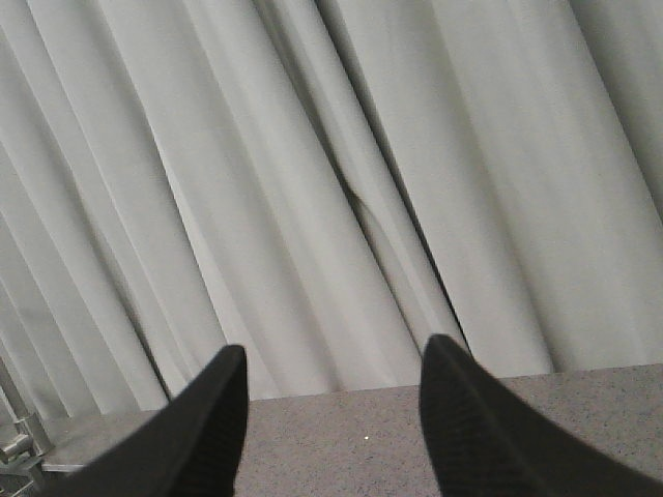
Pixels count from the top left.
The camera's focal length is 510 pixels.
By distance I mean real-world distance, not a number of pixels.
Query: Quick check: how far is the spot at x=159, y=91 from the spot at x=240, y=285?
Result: about 337 millimeters
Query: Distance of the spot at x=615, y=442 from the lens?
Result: about 494 millimeters
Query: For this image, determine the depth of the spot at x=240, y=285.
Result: about 864 millimeters
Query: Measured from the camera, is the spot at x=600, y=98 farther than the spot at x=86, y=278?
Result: no
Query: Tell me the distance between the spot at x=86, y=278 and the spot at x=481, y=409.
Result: about 1133 millimeters
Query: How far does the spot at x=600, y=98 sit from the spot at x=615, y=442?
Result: about 348 millimeters
